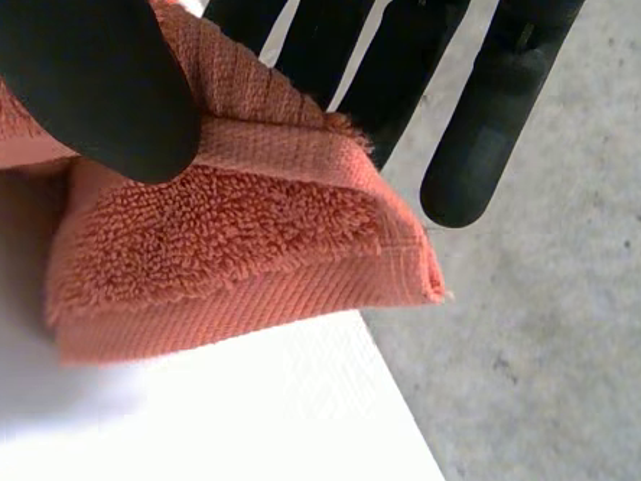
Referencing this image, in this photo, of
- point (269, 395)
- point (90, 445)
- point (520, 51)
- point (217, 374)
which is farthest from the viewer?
point (269, 395)

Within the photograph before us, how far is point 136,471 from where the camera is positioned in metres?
0.199

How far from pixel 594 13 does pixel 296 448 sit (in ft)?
1.618

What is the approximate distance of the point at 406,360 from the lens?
0.612 meters

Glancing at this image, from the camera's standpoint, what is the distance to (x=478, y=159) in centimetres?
11.9

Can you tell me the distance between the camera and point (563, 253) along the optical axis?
570 millimetres

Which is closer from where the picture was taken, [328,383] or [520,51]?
[520,51]

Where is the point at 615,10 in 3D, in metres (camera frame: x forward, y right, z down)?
(0.549, 0.282, -0.220)

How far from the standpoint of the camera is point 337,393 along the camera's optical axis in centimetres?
42.1

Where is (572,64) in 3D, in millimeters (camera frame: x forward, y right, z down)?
(562, 245, -172)

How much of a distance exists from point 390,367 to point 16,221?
1.572 ft

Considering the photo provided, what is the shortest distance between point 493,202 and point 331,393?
0.928ft

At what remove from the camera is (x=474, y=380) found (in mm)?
595

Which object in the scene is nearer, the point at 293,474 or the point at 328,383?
the point at 293,474

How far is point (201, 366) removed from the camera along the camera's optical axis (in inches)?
10.51

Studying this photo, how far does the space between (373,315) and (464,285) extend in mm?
100

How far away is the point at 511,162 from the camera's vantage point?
1.905 feet

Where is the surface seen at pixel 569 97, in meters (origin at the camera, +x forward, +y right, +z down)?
(0.564, 0.242, -0.140)

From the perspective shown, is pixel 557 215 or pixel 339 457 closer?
pixel 339 457

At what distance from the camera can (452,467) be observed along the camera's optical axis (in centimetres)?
60.3

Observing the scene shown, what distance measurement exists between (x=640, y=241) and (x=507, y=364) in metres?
0.170

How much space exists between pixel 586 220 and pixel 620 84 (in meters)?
0.133

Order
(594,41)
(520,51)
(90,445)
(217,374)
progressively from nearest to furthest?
(520,51) < (90,445) < (217,374) < (594,41)
